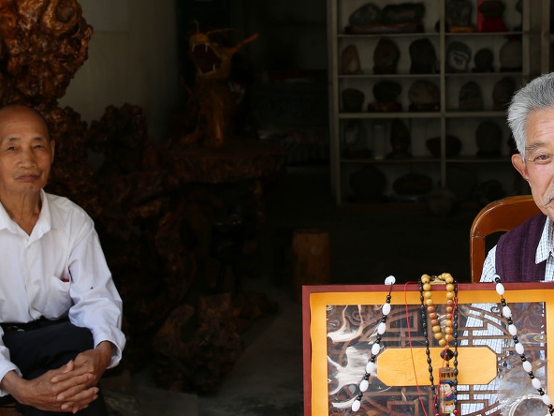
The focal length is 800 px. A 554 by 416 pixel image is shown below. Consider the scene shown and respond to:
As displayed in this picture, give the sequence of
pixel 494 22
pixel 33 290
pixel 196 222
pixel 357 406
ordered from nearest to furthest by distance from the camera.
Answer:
pixel 357 406 < pixel 33 290 < pixel 196 222 < pixel 494 22

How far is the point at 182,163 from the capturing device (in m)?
4.53

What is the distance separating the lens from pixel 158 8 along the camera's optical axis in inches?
250

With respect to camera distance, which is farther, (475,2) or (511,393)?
(475,2)

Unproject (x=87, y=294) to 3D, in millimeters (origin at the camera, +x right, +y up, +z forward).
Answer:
(-593, -273, 2652)

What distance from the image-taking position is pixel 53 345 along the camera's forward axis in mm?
2493

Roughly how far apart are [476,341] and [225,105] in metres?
4.14

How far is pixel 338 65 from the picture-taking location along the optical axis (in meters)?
7.53

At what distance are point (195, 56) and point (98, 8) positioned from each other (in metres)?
0.75

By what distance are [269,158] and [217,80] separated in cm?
73

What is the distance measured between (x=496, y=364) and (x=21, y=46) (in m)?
2.36

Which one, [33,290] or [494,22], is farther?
[494,22]

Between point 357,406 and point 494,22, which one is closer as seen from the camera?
point 357,406

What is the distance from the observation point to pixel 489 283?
1.22 meters

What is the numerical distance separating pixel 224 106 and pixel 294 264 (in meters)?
1.11

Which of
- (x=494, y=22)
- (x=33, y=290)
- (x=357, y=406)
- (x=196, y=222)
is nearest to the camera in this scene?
(x=357, y=406)

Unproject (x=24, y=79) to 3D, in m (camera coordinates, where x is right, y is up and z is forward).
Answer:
(-0.93, 0.48, 3.12)

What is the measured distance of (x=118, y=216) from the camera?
13.3 ft

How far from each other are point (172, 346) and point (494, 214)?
2079 mm

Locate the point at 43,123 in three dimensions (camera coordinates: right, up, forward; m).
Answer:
(-0.73, 0.27, 2.63)

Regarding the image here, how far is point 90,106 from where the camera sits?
15.5 ft

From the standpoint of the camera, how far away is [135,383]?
13.0 feet

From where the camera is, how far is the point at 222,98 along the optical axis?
519 centimetres
